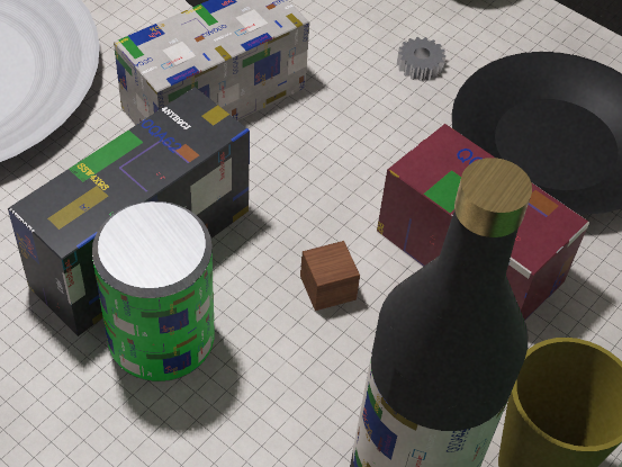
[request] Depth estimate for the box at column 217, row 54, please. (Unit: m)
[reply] about 0.827 meters
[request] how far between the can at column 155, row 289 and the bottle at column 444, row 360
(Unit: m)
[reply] about 0.205 meters
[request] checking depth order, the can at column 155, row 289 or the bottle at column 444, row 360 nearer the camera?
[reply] the bottle
